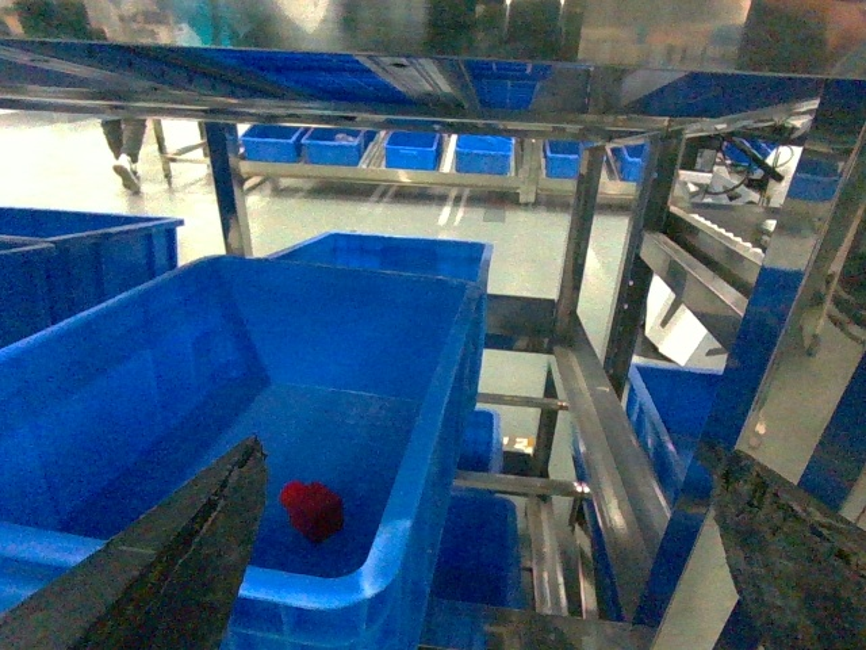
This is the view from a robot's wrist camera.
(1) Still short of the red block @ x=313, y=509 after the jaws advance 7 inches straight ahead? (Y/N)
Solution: Y
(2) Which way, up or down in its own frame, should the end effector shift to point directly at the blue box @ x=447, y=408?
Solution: down
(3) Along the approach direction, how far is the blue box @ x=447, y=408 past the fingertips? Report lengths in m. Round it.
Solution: 0.23 meters
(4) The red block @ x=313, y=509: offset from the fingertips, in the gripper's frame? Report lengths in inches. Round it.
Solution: 5 inches left, 11 inches down, 9 inches forward
